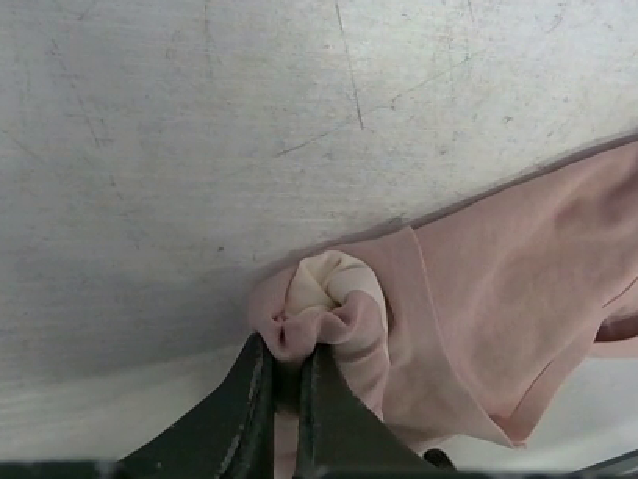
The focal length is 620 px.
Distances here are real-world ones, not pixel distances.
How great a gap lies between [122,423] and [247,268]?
0.175 feet

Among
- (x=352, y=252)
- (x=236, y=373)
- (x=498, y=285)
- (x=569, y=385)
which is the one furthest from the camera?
(x=569, y=385)

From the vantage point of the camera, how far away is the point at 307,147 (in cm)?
12.5

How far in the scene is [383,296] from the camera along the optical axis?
154 millimetres

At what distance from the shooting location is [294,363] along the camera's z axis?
0.125 m

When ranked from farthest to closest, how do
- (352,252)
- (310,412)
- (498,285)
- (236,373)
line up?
(498,285)
(352,252)
(236,373)
(310,412)

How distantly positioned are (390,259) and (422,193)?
0.018 meters

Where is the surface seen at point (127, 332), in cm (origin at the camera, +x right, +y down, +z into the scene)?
(-4.2, 2.0, 13.3)

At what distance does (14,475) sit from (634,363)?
0.312m

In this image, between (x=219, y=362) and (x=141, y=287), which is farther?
(x=219, y=362)

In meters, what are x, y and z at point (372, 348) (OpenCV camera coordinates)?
(0.013, 0.027, 0.149)

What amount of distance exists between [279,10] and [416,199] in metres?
0.060

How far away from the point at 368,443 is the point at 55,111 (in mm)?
70

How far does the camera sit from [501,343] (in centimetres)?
18.3

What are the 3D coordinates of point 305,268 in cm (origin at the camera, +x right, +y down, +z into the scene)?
(-0.3, 0.7, 14.2)

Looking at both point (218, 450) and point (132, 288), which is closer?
point (218, 450)

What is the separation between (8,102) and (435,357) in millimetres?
118

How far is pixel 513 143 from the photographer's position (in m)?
0.152

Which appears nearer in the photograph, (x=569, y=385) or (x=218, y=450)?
(x=218, y=450)

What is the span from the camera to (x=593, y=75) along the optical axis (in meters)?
0.150

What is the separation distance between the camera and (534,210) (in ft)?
0.542

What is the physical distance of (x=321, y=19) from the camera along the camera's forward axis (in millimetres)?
110

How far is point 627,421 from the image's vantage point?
13.75 inches
